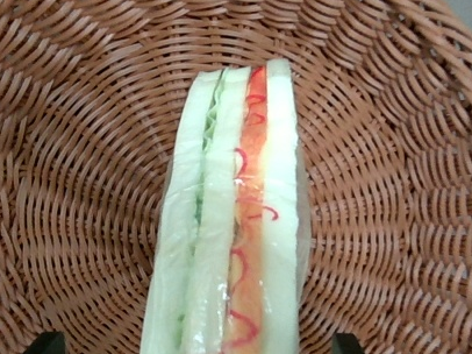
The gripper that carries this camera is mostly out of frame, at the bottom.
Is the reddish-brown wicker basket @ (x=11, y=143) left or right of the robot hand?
Left.
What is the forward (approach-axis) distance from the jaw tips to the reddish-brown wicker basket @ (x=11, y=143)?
Around 8.7 cm.
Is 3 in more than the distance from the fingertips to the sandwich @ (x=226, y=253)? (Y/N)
Y.
